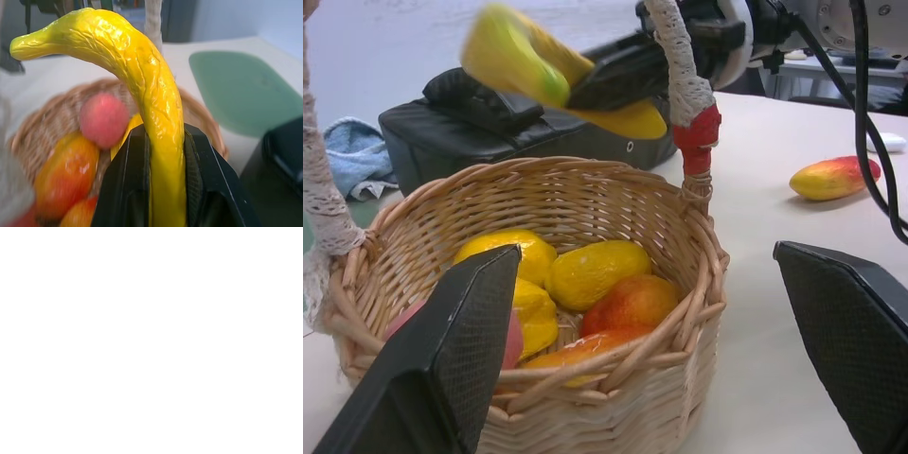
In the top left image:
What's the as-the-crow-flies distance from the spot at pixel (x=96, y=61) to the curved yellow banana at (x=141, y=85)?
About 1.2 inches.
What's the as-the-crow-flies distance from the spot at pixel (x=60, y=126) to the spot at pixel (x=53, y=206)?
About 3.5 inches.
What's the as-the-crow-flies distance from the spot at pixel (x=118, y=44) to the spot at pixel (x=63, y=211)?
About 6.3 inches.
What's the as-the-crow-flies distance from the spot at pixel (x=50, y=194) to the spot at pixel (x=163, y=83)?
About 6.1 inches.
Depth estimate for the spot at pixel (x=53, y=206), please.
6.6 inches or so.
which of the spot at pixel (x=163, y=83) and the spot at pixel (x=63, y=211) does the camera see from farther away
The spot at pixel (x=63, y=211) is the more distant one.
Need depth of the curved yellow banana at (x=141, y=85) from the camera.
Its depth is about 3.2 inches.
